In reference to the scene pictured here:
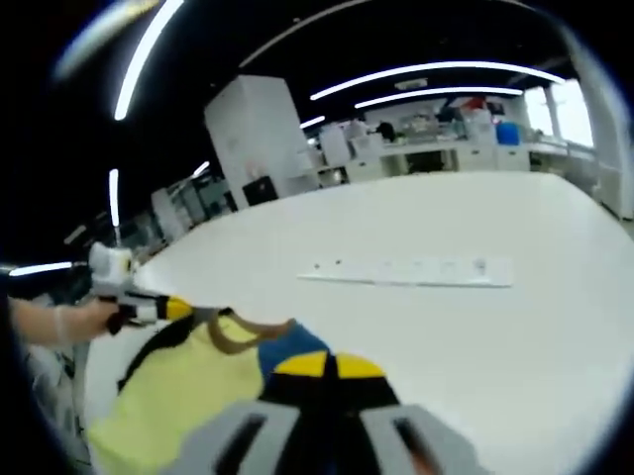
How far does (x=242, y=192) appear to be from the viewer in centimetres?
276.7

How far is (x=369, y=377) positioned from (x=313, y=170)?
246.6 cm

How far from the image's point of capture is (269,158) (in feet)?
7.831

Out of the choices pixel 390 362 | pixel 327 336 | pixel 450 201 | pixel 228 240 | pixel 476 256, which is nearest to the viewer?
pixel 390 362

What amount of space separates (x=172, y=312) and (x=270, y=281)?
176mm

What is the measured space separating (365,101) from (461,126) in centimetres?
276.3

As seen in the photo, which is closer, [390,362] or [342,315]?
[390,362]

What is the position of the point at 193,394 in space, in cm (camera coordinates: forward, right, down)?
(14.6, -13.6, 14.2)

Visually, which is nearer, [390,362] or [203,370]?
[390,362]

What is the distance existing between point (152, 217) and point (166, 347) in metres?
6.019

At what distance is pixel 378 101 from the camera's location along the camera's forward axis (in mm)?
4576

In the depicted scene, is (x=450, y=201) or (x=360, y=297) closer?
(x=360, y=297)

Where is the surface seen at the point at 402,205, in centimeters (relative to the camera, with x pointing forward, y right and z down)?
(45.7, 18.0, -12.1)

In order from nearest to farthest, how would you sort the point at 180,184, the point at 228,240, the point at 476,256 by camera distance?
the point at 476,256 → the point at 228,240 → the point at 180,184

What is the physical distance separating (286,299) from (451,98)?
6.767 m

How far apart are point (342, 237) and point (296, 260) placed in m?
0.098

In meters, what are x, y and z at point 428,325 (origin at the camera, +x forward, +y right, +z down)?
(0.170, 0.095, 0.064)

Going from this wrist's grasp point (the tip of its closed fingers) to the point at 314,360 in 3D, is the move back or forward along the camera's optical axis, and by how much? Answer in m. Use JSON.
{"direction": "back", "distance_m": 0.030}

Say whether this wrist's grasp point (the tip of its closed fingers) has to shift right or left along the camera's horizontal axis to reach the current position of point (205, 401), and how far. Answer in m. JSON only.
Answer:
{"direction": "left", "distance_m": 0.127}

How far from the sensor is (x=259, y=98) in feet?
6.977

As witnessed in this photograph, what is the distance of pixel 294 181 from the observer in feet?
8.955

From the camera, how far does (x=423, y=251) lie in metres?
0.273

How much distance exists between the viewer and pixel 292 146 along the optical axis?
2.703m

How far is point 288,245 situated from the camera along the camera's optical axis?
1.477ft

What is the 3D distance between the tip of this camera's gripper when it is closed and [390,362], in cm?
5.9

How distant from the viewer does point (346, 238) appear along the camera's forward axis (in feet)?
1.280

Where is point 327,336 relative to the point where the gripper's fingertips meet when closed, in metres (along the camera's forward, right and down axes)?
(0.073, -0.010, 0.026)
